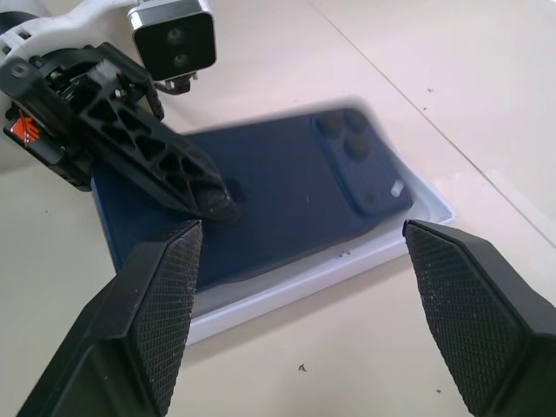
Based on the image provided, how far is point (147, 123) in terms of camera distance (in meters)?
0.14

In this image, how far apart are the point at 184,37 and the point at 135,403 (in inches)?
6.43

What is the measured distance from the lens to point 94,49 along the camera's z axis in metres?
0.15

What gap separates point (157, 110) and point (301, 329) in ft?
0.41

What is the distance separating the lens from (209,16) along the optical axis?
168 mm

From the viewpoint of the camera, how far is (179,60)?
180mm

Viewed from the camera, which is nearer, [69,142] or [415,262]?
[415,262]

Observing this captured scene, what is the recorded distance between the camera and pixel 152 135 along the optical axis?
14.0cm

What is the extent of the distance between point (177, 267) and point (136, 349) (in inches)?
0.94

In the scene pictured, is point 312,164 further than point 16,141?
Yes

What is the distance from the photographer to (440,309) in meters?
0.08

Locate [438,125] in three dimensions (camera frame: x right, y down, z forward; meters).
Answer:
(0.139, -0.070, 0.287)

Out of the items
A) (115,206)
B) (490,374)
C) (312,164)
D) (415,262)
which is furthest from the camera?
(312,164)

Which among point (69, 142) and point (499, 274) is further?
point (69, 142)

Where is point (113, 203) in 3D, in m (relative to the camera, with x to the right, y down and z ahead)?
(-0.065, -0.002, 0.139)

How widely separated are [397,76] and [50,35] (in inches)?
11.58

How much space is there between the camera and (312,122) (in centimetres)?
21.3

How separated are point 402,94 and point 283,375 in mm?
270

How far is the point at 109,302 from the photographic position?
6.3 centimetres

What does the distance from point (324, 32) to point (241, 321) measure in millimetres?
341

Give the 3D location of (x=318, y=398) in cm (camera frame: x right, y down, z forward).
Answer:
(1.9, 8.0, 14.3)

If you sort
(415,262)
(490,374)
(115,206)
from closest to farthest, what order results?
1. (490,374)
2. (415,262)
3. (115,206)

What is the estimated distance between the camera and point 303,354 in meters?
0.16
